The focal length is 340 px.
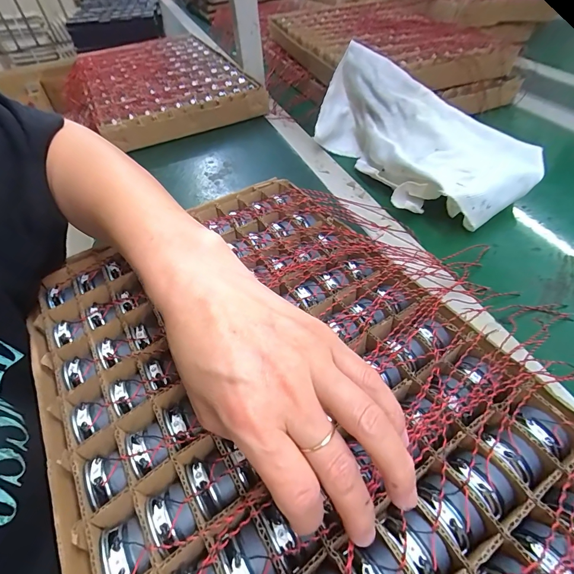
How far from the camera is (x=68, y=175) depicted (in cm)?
25.6

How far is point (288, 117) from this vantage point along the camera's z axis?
2.003ft

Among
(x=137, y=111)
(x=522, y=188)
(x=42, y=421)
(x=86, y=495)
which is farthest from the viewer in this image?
(x=137, y=111)

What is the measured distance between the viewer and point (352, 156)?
1.671 feet

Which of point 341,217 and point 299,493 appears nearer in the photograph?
point 299,493

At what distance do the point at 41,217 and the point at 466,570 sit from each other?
1.116 ft

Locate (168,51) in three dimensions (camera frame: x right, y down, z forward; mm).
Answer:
(-275, -546, 795)

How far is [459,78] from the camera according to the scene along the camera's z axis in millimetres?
516

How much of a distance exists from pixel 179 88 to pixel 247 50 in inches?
5.92

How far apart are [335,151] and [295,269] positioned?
0.30 meters

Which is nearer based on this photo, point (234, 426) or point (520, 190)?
point (234, 426)

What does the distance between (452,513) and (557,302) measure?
0.760 ft

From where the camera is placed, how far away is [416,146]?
432 millimetres

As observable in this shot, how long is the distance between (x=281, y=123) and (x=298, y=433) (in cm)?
57.7

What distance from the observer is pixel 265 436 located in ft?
0.47

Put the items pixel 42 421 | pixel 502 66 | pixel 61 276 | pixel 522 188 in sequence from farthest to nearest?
pixel 502 66 > pixel 522 188 > pixel 61 276 > pixel 42 421

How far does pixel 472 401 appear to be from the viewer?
0.702 feet

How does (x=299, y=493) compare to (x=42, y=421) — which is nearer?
(x=299, y=493)

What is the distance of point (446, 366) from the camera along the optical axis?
0.759ft

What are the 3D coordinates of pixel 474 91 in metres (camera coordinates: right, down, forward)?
(0.287, -0.301, 0.526)

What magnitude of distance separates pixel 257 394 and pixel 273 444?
0.86 inches

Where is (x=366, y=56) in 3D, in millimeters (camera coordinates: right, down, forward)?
(103, -299, 444)

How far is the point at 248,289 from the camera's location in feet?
0.62
